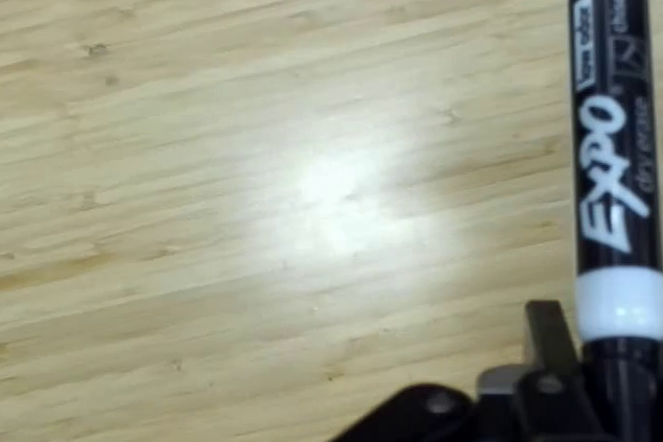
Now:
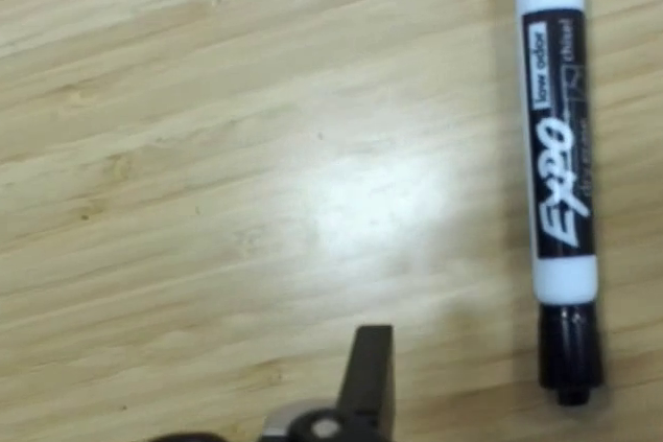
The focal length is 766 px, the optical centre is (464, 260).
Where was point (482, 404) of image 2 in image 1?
out of view
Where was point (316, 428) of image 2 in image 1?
on the gripper
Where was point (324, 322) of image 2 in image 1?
out of view
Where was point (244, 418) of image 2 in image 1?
out of view
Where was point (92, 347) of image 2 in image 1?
out of view
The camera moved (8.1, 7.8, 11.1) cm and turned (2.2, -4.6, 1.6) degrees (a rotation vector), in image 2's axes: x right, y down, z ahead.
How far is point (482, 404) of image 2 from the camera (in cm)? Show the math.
Match in image 1: out of view, so can't triangulate
Depth by eye ≈ 21.9 cm
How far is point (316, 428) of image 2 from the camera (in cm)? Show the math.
Match in image 1: it moves with the camera, so can't triangulate
Depth by eye ≈ 11.3 cm
